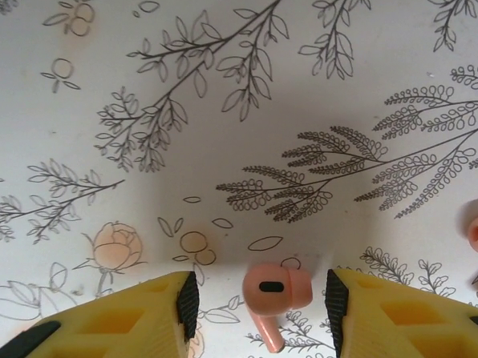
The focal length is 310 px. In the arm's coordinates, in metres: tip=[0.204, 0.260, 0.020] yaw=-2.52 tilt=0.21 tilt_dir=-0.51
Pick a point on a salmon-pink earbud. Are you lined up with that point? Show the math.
Salmon-pink earbud: at (273, 289)
Going straight down, the gripper lands at: (262, 284)
Gap right in the image ≈ 0.003 m
Gap up in the image ≈ -0.001 m
Image right, in the arm's axes = (cos(yaw), sin(yaw)) = (cos(-2.52), sin(-2.52)) = (-0.813, -0.582)
Image up, in the arm's axes = (-sin(yaw), cos(yaw)) = (0.582, -0.813)
Move = gap right × image right + gap up × image up = 0.003 × (-0.813, -0.582) + (-0.001) × (0.582, -0.813) = (-0.003, -0.001) m
New position = tip + move = (0.204, 0.260) + (-0.003, -0.001) = (0.201, 0.259) m
Distance to move = √((-0.003)² + (-0.001)²) = 0.003 m
Lined up (within 0.02 m)? 0.003 < 0.02, so yes
